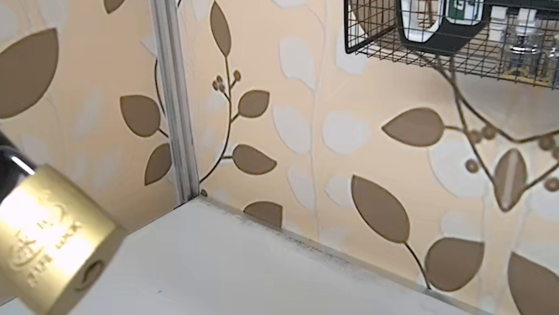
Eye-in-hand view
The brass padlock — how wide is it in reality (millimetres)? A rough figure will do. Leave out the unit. 26
